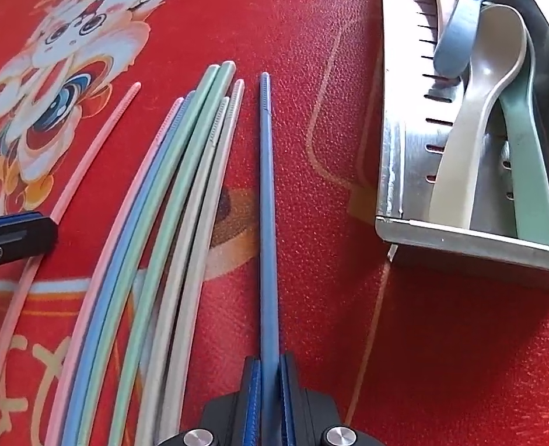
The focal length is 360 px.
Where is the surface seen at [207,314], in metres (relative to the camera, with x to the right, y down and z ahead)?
(-0.026, 0.035, 0.134)

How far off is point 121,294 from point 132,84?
0.13 meters

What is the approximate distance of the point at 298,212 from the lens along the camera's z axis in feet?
0.47

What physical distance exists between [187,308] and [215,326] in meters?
0.01

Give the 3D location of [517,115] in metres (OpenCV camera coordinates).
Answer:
(0.104, -0.051, 0.126)

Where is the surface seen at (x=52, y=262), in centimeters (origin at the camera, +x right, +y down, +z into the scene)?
(-11.3, 1.6, 15.9)

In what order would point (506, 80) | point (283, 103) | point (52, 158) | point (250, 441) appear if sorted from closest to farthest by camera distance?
point (250, 441) → point (506, 80) → point (283, 103) → point (52, 158)

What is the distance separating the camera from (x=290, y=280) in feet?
0.44

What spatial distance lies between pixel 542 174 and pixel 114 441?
200mm

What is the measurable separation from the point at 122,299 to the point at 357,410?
10.3 cm

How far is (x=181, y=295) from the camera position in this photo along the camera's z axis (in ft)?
0.45

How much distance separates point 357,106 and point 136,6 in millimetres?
220

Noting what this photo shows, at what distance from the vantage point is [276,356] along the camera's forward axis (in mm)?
121

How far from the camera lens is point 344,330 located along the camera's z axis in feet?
0.40

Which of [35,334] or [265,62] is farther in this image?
[265,62]

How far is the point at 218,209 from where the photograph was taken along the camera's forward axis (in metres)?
0.15

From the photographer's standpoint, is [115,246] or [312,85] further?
[312,85]

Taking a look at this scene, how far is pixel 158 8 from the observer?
0.782 ft

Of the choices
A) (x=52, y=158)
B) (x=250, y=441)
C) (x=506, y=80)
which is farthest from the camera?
(x=52, y=158)

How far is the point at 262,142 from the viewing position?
160 millimetres

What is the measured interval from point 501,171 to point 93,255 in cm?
19.0

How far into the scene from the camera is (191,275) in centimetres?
13.6

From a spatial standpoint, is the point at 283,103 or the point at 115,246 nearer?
the point at 115,246
